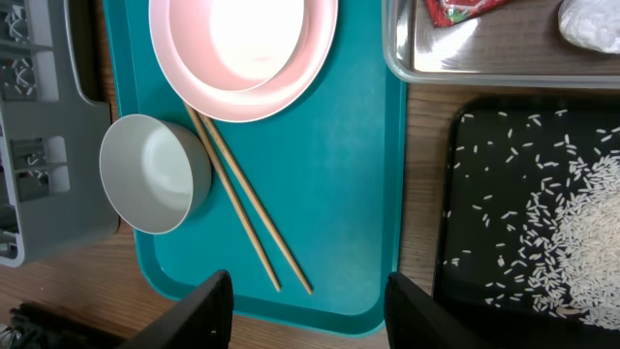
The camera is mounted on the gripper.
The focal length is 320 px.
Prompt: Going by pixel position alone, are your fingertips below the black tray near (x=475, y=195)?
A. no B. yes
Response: B. yes

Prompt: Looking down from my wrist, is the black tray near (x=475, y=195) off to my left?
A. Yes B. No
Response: B. No

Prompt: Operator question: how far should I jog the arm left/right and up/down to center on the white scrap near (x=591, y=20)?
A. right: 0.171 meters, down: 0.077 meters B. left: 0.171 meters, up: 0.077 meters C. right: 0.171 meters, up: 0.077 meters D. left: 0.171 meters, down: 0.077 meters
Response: C. right: 0.171 meters, up: 0.077 meters

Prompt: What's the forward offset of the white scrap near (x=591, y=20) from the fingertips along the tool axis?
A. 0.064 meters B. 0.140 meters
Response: B. 0.140 meters

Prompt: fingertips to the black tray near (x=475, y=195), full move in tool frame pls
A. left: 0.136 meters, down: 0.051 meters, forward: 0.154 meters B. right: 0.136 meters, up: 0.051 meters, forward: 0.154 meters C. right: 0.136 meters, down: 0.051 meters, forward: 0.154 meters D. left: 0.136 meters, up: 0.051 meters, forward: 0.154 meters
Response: C. right: 0.136 meters, down: 0.051 meters, forward: 0.154 meters

